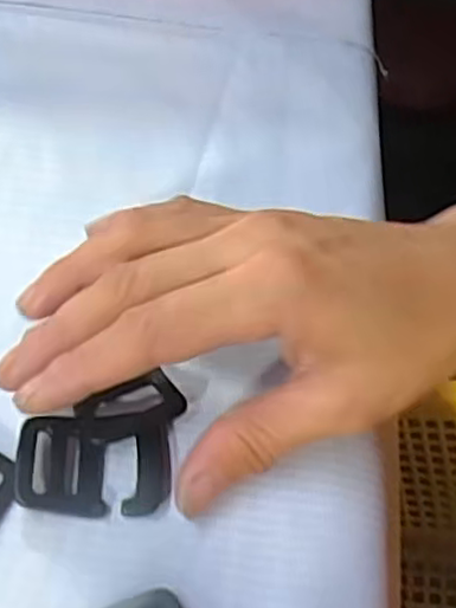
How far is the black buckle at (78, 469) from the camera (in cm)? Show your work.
Endpoints: (15, 463), (170, 473)
Actual span ≈ 4.6 cm
Span in pixels = √((170 − 15)² + (473 − 463)²) = 155 px
Focal length ≈ 760 px
Distance from the camera = focal length × actual span / span in pixels = 760 × 4.6 / 155 = 22.6 cm
